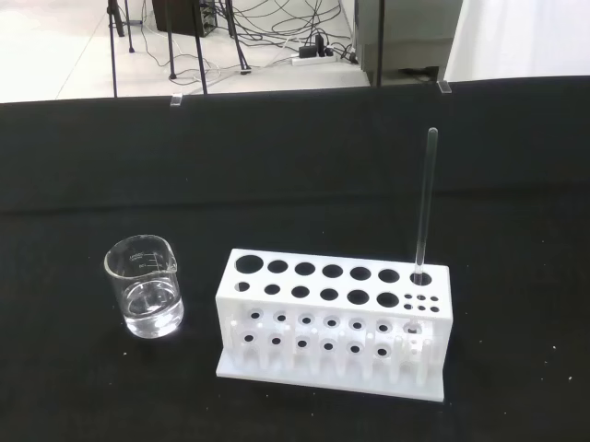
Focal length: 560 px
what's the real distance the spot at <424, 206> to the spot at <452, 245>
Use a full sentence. The spot at <424, 206> and the spot at <452, 245> sit about 0.217 metres from each other.
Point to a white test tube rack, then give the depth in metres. <336, 322>, 0.548 metres
